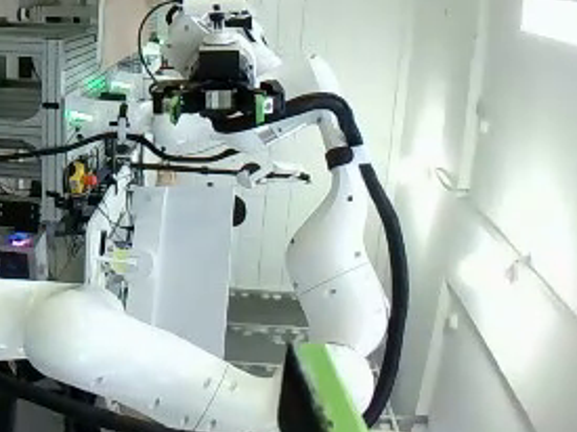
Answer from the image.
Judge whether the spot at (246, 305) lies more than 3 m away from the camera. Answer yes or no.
yes

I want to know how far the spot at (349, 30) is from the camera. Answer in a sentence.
The photo places the spot at (349, 30) at a depth of 5.47 m.

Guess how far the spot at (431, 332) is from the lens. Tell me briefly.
The spot at (431, 332) is at a depth of 5.05 m.

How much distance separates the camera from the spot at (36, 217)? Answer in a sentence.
Along the camera's viewing axis, the spot at (36, 217) is 2.57 m out.

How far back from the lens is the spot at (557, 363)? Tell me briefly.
The spot at (557, 363) sits 3.25 m from the camera.

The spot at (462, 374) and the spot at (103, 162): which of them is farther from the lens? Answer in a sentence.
Ranking the spot at (462, 374) and the spot at (103, 162) by depth, the farther comes out as the spot at (462, 374).

